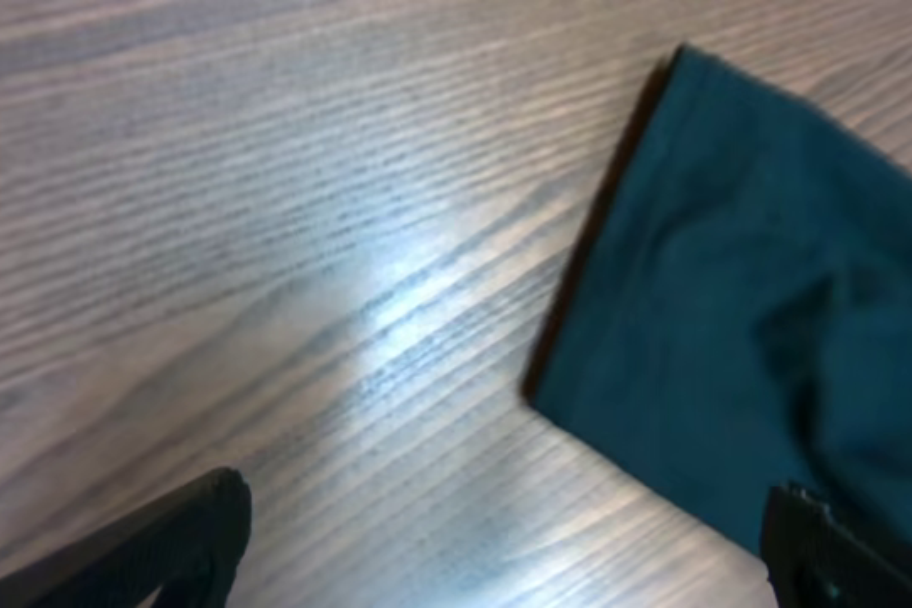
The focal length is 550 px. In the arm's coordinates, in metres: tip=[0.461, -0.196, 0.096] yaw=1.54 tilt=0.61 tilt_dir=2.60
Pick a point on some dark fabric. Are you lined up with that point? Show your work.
Dark fabric: at (803, 340)
Where the gripper would land if lowered vertically: (413, 422)
Offset right in the picture ≈ 0.169 m
Offset up in the picture ≈ 0.030 m
Picture right, in the arm's axes = (cos(yaw), sin(yaw)) = (cos(1.54), sin(1.54)) = (0.031, 1.000)
Picture up, in the arm's axes = (-sin(yaw), cos(yaw)) = (-1.000, 0.031)
Move = offset right · picture right + offset up · picture up = 0.169 · (0.031, 1.000) + 0.030 · (-1.000, 0.031) = (-0.025, 0.170) m
Goal = tip + move = (0.461, -0.196) + (-0.025, 0.170) = (0.436, -0.026) m
Distance to move = √((-0.025)² + 0.170²) = 0.172 m
Lined up (within 0.02 m)? 0.172 ≥ 0.02, so no
